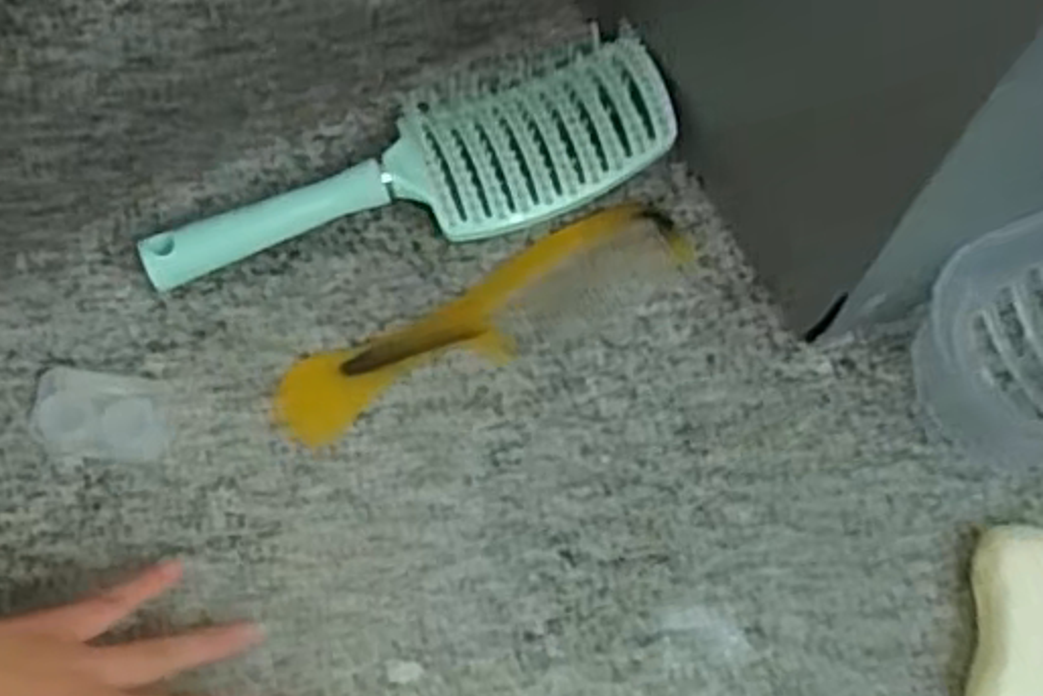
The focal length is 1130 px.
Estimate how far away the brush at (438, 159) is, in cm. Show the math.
Opposite edges: (147, 277), (671, 95)
Real size across the line of sight ≈ 26.6 cm
Apparent size = √((671 − 147)² + (277 − 95)²) = 555 px
Depth = focal length × real size ÷ apparent size = 1130 × 26.6 ÷ 555 = 54.2 cm
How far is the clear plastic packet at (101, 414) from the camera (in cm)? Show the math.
Opposite edges: (32, 409), (171, 431)
Real size across the line of sight ≈ 6.4 cm
Apparent size = √((171 − 32)² + (431 − 409)²) = 141 px
Depth = focal length × real size ÷ apparent size = 1130 × 6.4 ÷ 141 = 51.3 cm
